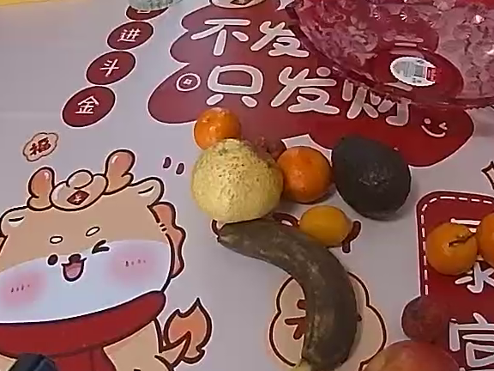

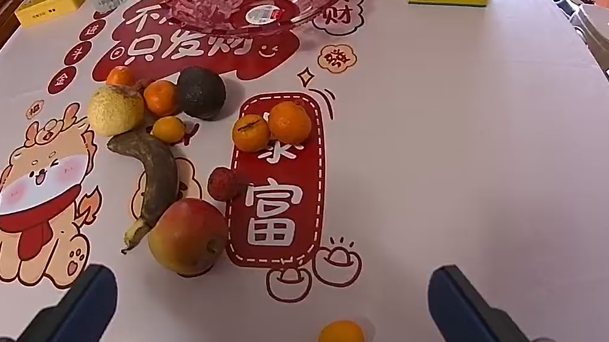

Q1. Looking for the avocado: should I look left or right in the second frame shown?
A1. left

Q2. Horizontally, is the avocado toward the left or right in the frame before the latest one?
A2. right

